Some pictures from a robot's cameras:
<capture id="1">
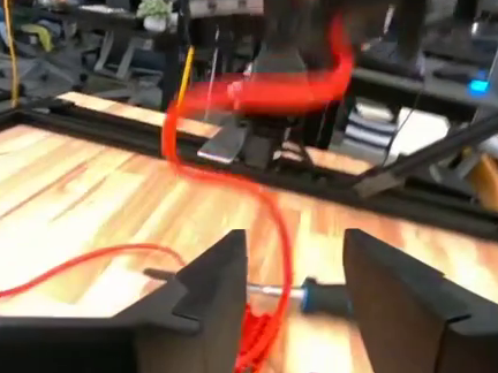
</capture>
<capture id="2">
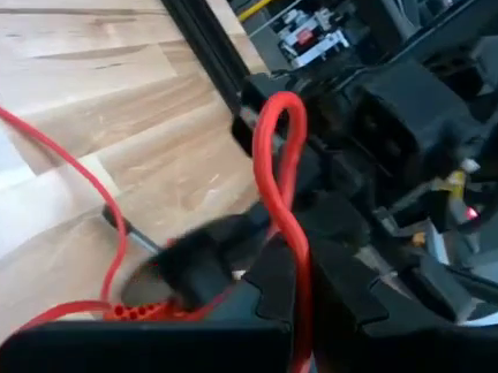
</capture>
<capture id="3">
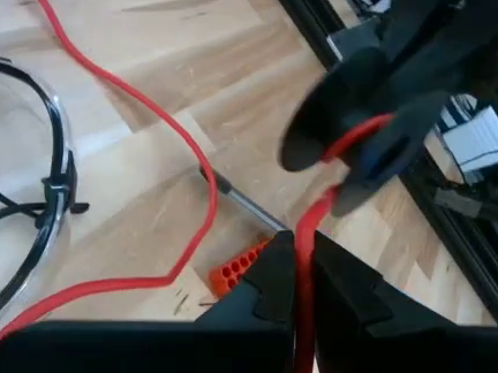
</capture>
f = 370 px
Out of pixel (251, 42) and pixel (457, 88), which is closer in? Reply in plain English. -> Closer: pixel (457, 88)
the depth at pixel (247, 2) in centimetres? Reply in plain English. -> Approximately 39.5 cm.
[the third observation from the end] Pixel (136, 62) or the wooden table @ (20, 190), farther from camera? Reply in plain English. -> That's pixel (136, 62).
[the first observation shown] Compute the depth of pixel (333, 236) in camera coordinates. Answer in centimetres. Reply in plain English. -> I'd say 44.9 cm.
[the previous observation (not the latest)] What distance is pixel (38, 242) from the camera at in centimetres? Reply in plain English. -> About 24.5 cm from the camera.
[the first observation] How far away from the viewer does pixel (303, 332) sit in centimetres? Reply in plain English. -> Pixel (303, 332) sits about 31.4 cm away.
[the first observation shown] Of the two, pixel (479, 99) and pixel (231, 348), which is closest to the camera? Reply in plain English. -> Going with pixel (231, 348).
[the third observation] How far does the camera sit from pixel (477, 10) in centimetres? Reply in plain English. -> 16.2 cm.
